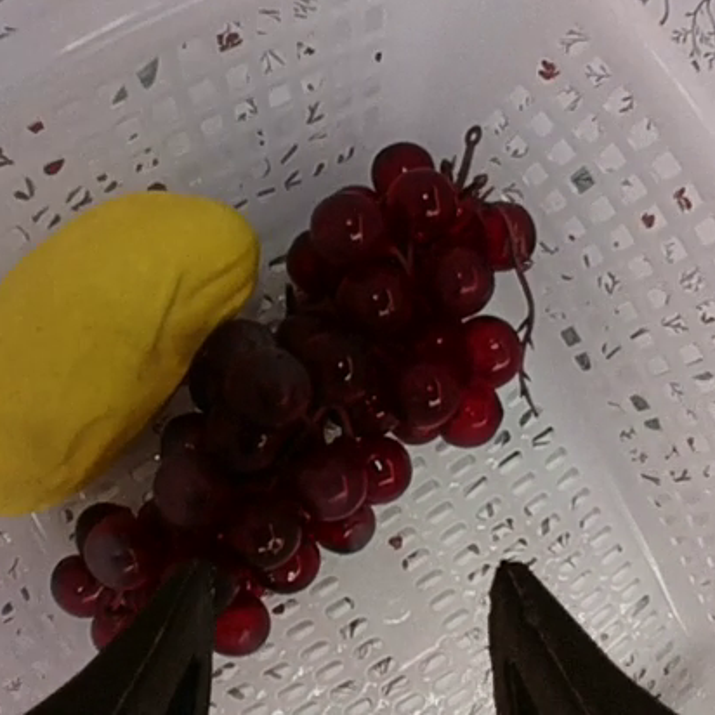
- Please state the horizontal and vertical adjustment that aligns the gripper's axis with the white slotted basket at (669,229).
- Right by 8.6 cm / up by 4.0 cm.
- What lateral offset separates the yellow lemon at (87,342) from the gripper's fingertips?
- Left by 6.3 cm.
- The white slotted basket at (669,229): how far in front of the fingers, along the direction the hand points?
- 7.6 cm.
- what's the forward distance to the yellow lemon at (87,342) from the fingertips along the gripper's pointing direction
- 5.1 cm.
